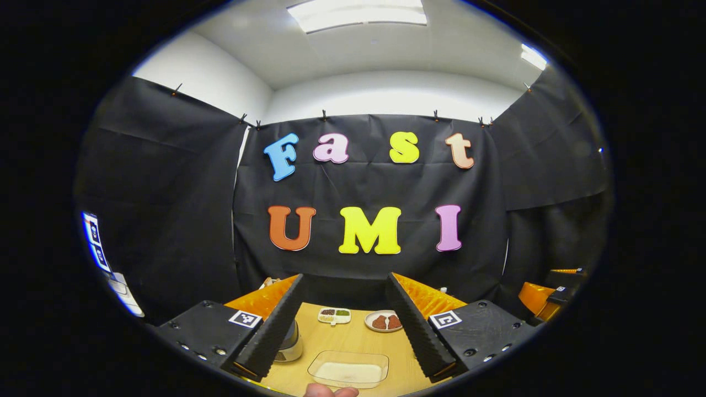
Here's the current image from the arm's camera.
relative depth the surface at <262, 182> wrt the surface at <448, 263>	26.1 centimeters
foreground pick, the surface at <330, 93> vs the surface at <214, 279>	The surface at <214, 279>
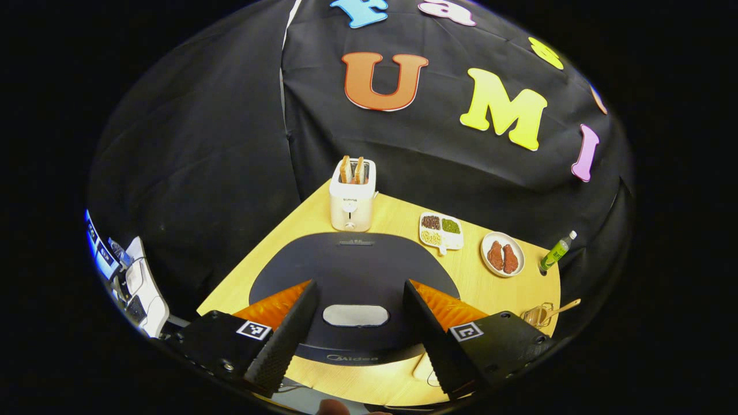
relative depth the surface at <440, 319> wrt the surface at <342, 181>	-39.8 centimeters
